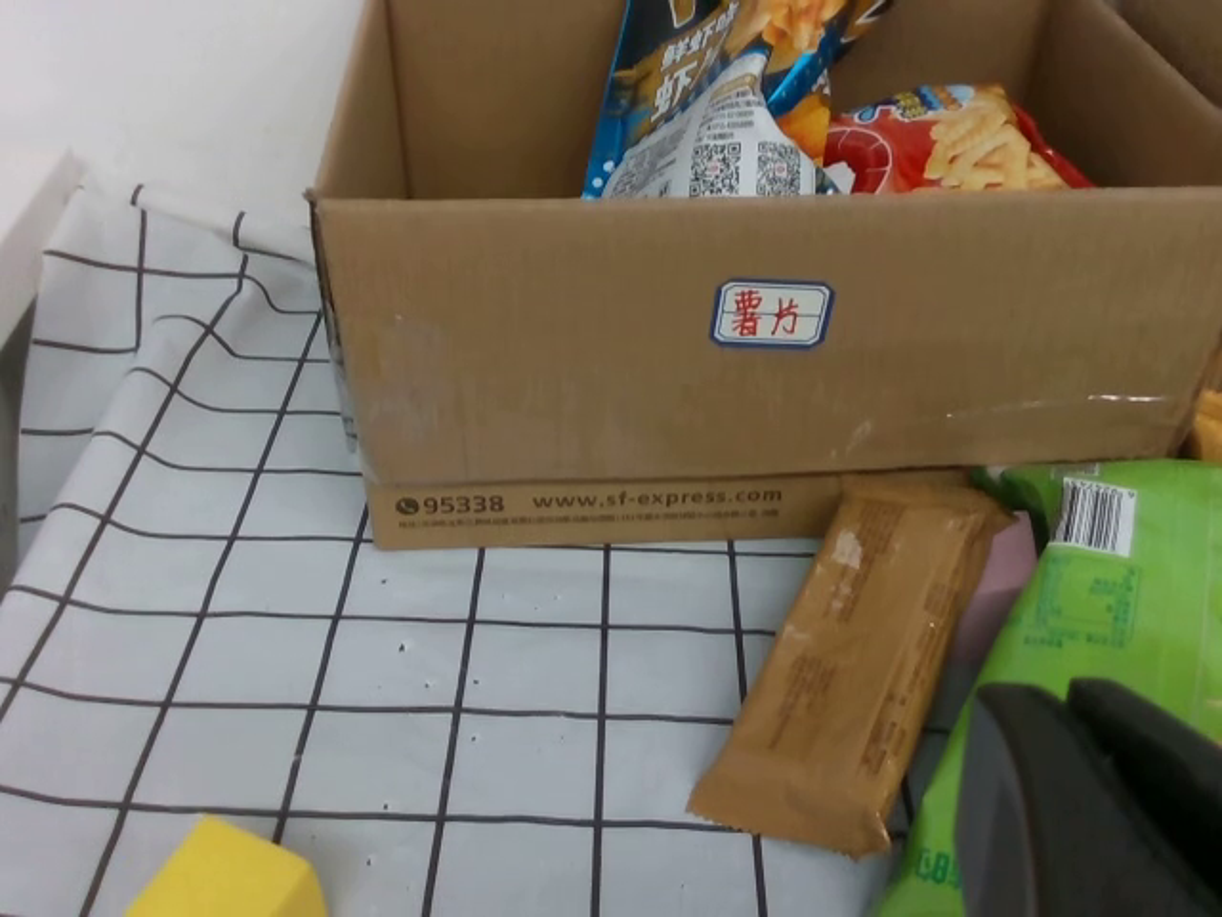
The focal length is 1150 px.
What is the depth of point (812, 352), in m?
0.400
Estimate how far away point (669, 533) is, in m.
0.460
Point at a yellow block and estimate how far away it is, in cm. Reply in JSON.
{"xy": [226, 874], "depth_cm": 31.6}
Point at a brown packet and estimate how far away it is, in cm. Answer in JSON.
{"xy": [808, 768], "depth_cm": 35.6}
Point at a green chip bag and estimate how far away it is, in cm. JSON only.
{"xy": [1121, 600], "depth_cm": 33.4}
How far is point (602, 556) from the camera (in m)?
0.460
